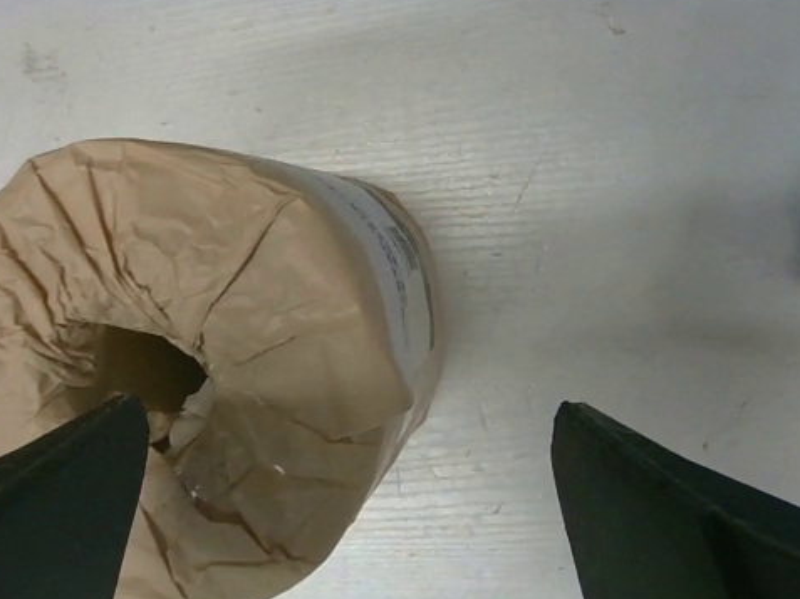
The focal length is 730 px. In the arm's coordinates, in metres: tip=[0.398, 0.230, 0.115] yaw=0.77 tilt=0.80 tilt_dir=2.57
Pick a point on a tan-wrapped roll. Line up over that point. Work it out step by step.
Tan-wrapped roll: pixel (245, 257)
Spot straight below the gripper: (347, 411)
Error right in the image: about -0.019 m
Error up in the image: about 0.031 m
Image right, in the arm's axes = (cos(yaw), sin(yaw)) = (cos(0.77), sin(0.77)) = (0.718, 0.696)
Image up, in the arm's axes = (-sin(yaw), cos(yaw)) = (-0.696, 0.718)
Move = error right * image right + error up * image up = -0.019 * (0.718, 0.696) + 0.031 * (-0.696, 0.718) = (-0.035, 0.009) m
Goal = tip + move = (0.398, 0.230) + (-0.035, 0.009) = (0.363, 0.239) m
Length of the move = sqrt((-0.035)^2 + 0.009^2) = 0.036 m
Already lined up (within 0.02 m)? 0.036 >= 0.02, so no
